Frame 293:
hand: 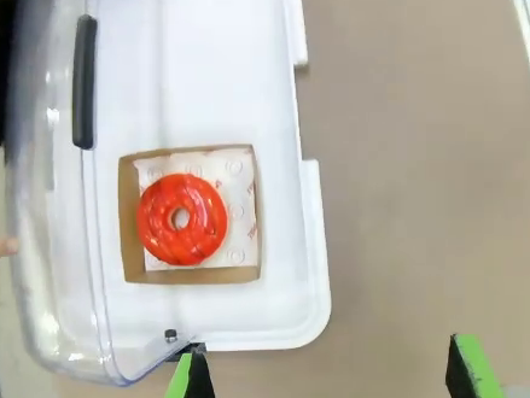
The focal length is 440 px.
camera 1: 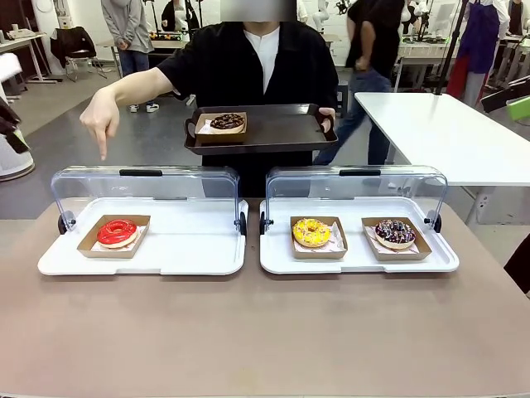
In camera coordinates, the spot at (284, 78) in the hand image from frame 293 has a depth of seventeen inches.
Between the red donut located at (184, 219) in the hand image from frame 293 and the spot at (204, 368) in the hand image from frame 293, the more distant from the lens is the red donut located at (184, 219) in the hand image from frame 293.
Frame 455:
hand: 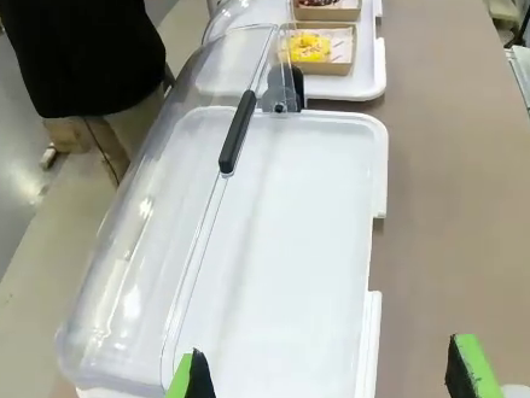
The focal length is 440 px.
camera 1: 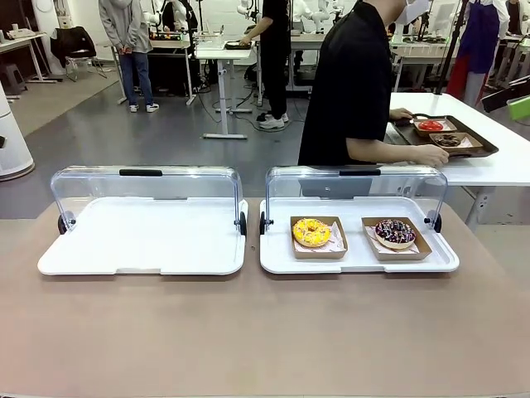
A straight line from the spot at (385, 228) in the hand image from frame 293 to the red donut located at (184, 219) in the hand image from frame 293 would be eight inches long.
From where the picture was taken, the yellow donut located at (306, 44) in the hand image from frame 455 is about twenty-nine inches away.
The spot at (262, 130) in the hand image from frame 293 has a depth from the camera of seventeen inches.
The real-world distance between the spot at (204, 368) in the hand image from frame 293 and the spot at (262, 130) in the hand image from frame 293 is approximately thirteen inches.
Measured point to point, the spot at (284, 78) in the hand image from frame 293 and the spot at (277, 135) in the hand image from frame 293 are two inches apart.
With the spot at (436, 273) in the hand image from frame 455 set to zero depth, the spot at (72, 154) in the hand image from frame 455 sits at sixty-two inches.
